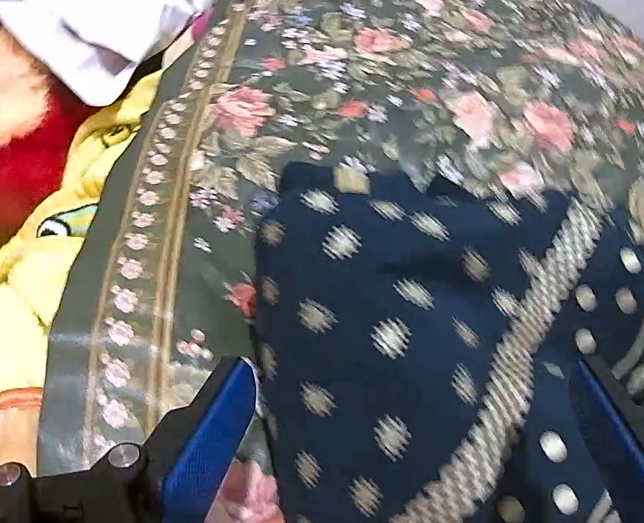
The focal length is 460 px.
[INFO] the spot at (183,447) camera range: 8.3 cm
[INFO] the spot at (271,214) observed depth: 19.3 cm
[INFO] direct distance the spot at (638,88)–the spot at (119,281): 51.5 cm
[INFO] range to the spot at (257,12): 43.7 cm
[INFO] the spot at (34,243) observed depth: 23.9 cm
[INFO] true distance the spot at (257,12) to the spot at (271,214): 34.9 cm
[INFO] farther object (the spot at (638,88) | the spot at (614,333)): the spot at (638,88)
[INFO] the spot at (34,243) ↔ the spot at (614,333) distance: 31.2 cm
